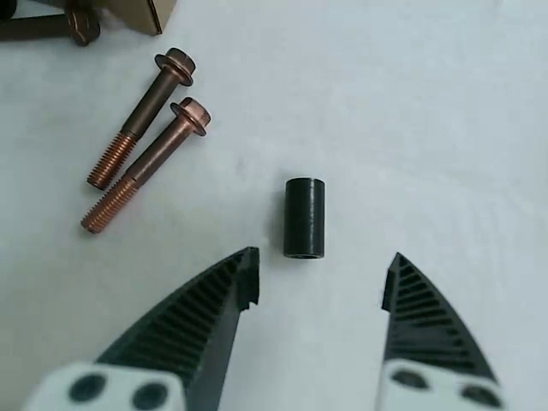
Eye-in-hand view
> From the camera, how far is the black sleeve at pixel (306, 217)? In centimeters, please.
Approximately 16.5 cm
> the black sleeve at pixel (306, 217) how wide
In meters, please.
Approximately 0.017 m
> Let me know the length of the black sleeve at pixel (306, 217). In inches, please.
Approximately 1.4 in
